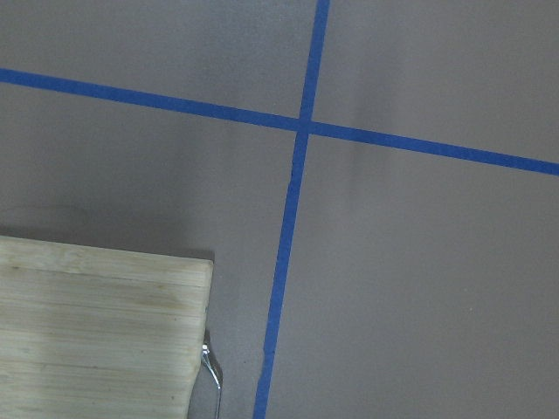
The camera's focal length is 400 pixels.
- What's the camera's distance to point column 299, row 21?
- Estimated at 0.323 meters.
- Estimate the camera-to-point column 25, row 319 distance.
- It's 0.289 meters away.
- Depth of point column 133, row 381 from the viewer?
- 0.299 meters, roughly.
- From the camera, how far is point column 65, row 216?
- Roughly 0.307 meters.
